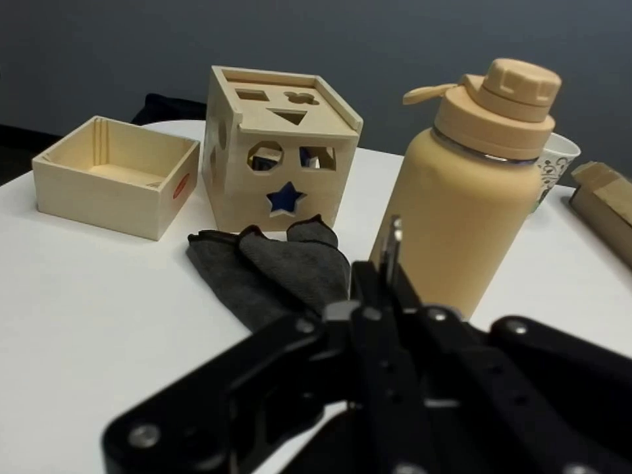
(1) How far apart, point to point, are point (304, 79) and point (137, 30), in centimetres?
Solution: It comes to 132.2 cm.
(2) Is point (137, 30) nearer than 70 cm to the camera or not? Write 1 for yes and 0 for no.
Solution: 0
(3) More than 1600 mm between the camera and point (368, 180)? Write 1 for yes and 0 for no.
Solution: 0
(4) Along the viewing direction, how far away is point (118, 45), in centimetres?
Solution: Around 168.3 cm.
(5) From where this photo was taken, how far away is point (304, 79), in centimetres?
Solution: 59.6 cm from the camera.
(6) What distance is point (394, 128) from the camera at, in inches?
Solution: Around 69.5 in.
